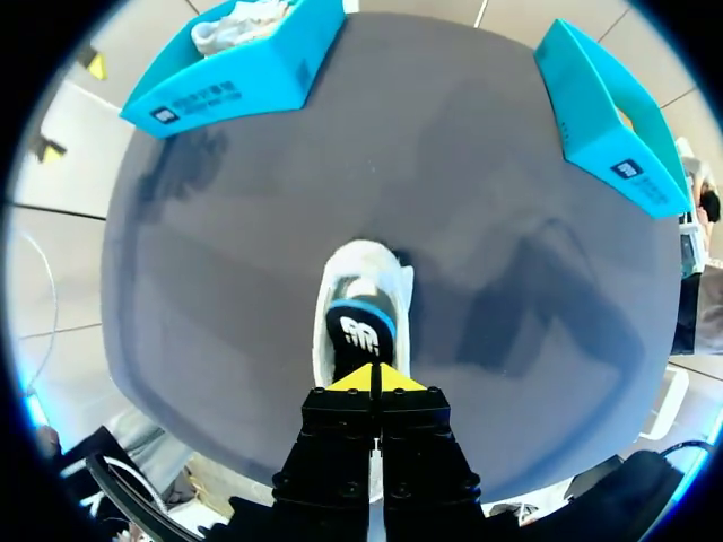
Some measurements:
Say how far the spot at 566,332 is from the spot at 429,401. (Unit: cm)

31.8 cm

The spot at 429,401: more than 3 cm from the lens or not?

yes

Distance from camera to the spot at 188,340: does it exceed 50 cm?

no

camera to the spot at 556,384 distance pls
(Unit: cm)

26.2 cm

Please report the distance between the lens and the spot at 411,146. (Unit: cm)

26.3 cm

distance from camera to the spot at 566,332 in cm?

26.0 cm

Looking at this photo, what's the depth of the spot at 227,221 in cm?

27.3 cm

